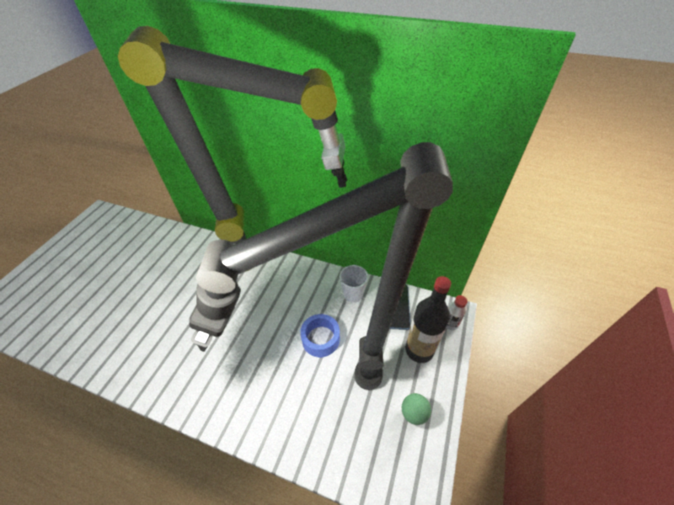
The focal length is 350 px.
<question>How far off is the ball at pixel (416,409) from whoever took this picture in centimeters?</question>
<answer>77.0 centimeters.</answer>
<question>Check whether the distance from the camera to the bottle at pixel (429,323) is below 200 centimeters.</question>
<answer>Yes</answer>
<question>Distance of the ball at pixel (416,409) relative to the cup at pixel (353,279) in centimeters?</question>
<answer>My estimate is 39.5 centimeters.</answer>
<question>The cup at pixel (353,279) — depth in centimeters?</question>
<answer>The cup at pixel (353,279) sits about 103.6 centimeters away.</answer>
<question>Range to point (491,199) in centimeters?</question>
<answer>It's about 111.1 centimeters away.</answer>
<question>Find the distance between point (354,268) and the camera. Answer in centimeters.</question>
<answer>Approximately 100.4 centimeters.</answer>
